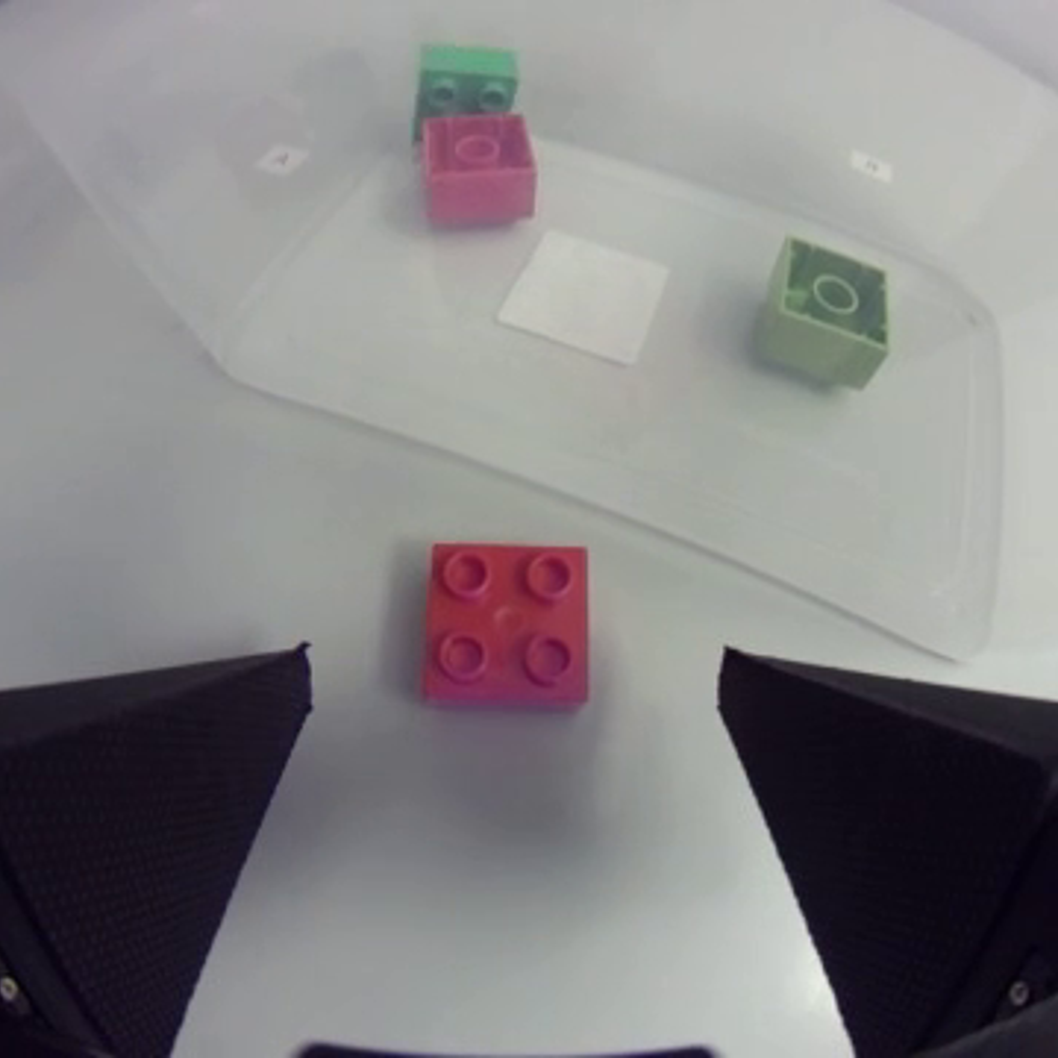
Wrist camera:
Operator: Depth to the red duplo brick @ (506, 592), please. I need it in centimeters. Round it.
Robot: approximately 13 cm
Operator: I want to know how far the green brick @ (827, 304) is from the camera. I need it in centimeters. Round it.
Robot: approximately 16 cm
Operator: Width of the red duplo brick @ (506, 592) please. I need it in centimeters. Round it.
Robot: approximately 3 cm
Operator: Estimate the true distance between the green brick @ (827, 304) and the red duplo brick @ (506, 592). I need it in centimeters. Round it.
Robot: approximately 11 cm
